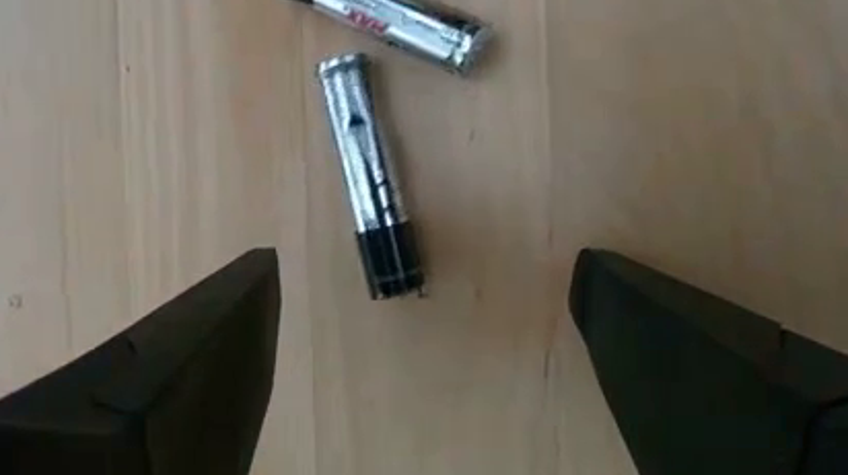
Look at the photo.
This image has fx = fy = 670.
The sideways correction needed to align the end effector with the battery at pixel (385, 9) is 9 millimeters left.
Along the camera's viewing axis, the battery at pixel (385, 9) is 115 millimeters out.
